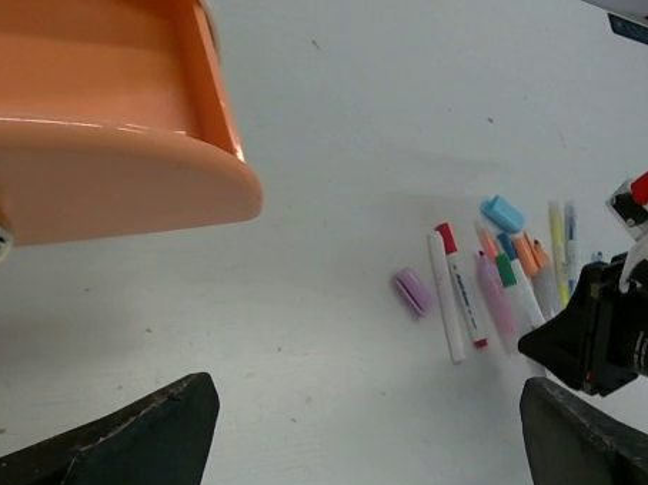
[request] If the hand keeps moving straight where it points, how far until the fingertips are level with the red-capped marker @ (x=474, y=325)?
[reply] approximately 252 mm
